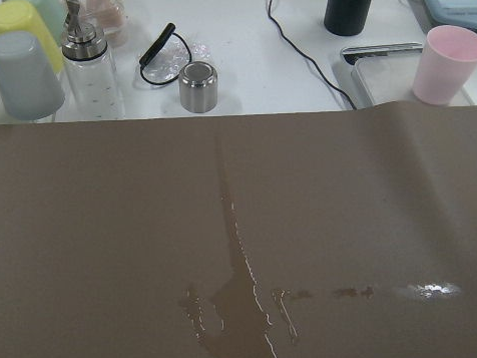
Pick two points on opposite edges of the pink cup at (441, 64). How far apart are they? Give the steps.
Real size ≈ 6.5 cm
Edge pixels: (420, 58), (471, 73)
Size in the image = sqrt((471 - 420)^2 + (73 - 58)^2) = 53 px
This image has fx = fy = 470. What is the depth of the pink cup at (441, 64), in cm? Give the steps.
Distance from the camera = focal length * real size / size in the image = 470 * 6.5 / 53 = 57.6 cm
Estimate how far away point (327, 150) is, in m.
0.51
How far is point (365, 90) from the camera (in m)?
0.68
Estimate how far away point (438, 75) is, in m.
0.60
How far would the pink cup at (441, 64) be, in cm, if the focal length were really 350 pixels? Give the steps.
Distance from the camera = focal length * real size / size in the image = 350 * 6.5 / 53 = 42.9 cm
